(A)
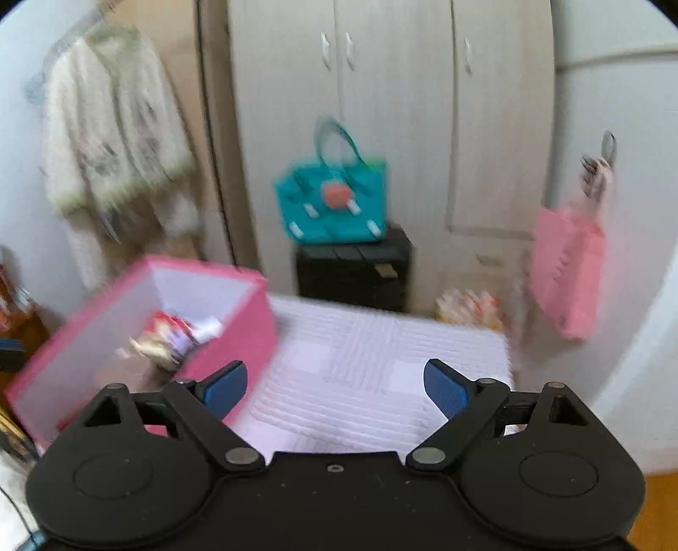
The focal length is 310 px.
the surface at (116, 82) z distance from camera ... 0.689 meters.
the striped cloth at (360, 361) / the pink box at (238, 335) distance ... 0.158 meters.
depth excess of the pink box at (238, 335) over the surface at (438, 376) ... 0.191 meters.
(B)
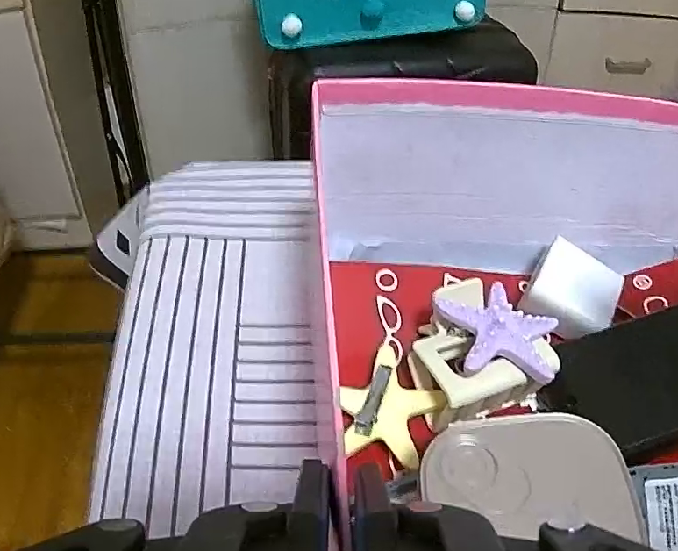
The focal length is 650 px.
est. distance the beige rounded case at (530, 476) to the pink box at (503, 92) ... 0.154 meters.
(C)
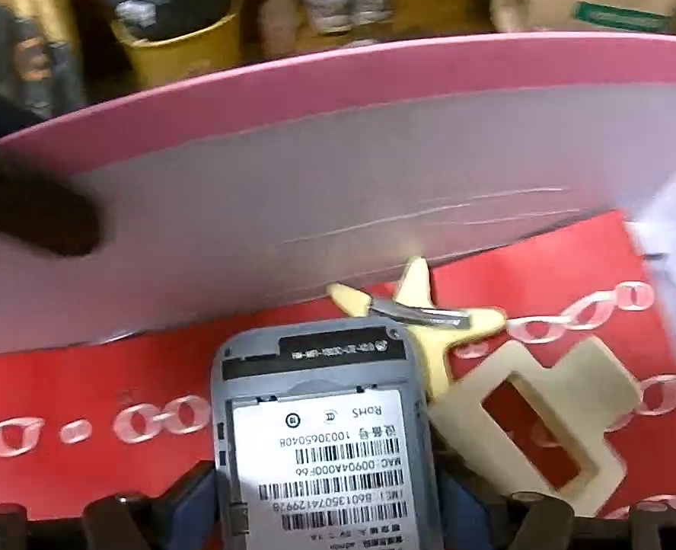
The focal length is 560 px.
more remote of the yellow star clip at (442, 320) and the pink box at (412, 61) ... The yellow star clip.
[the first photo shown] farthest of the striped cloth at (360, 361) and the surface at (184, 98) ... The surface at (184, 98).
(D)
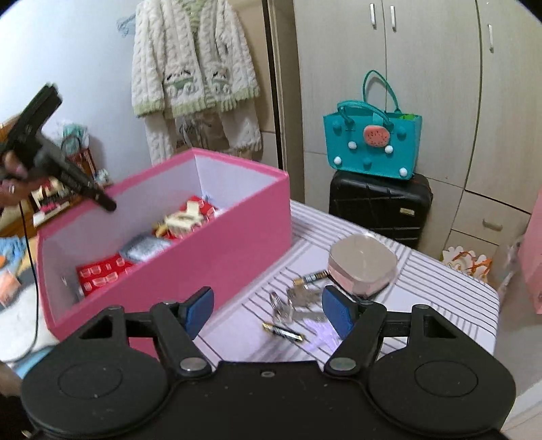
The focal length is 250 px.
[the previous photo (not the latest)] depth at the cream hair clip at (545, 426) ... 0.157 meters.
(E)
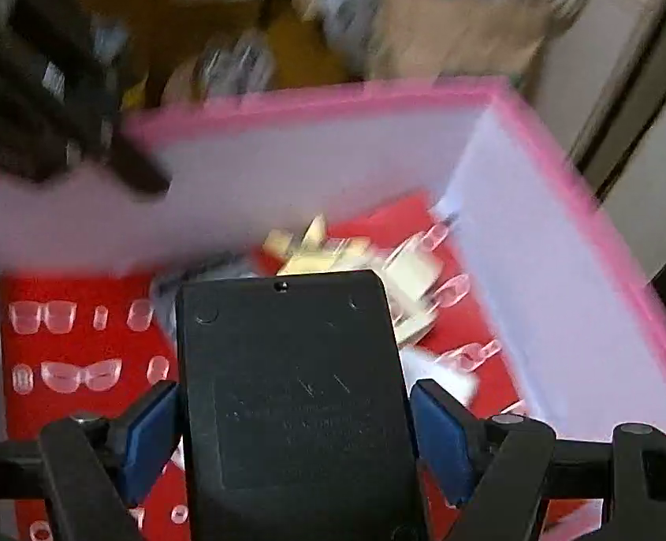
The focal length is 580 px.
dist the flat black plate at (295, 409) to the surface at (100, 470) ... 0.055 meters.
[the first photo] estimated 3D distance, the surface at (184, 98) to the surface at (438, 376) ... 1.325 meters.
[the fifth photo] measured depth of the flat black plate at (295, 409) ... 0.124 meters.
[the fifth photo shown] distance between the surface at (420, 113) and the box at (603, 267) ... 0.117 meters.
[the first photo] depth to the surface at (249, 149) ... 0.977 meters.
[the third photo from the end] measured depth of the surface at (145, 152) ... 0.109 meters.
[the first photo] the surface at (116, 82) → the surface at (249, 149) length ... 0.571 meters.
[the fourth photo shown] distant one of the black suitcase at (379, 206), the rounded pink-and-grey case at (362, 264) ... The black suitcase.
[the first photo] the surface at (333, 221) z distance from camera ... 0.902 meters.
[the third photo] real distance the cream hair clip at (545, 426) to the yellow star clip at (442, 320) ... 0.045 meters.
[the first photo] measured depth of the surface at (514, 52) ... 0.635 meters.
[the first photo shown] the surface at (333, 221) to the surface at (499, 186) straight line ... 0.572 meters.
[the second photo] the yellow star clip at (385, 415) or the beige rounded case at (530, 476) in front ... The beige rounded case.
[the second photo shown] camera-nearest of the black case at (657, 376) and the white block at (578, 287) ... The black case.
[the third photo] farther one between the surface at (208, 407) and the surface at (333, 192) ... The surface at (208, 407).
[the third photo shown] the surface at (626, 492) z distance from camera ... 0.153 meters.
